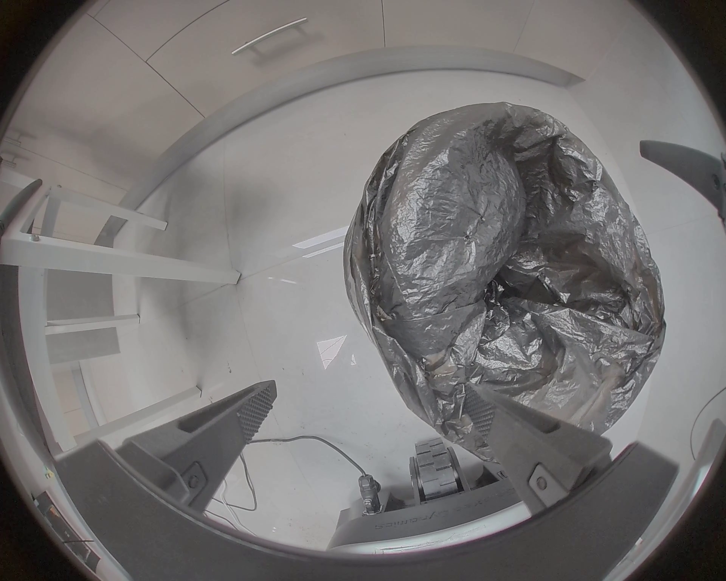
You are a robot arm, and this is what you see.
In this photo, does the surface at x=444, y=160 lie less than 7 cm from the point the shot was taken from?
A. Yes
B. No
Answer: B.
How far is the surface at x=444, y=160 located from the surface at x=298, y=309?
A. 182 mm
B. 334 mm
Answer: B.
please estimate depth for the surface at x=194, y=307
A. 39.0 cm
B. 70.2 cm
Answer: A.
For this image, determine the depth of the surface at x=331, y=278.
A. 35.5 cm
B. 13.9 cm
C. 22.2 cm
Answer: A.
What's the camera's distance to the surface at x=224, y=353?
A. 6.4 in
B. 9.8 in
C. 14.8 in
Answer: C.
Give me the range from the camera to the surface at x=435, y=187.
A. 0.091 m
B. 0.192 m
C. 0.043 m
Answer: A.
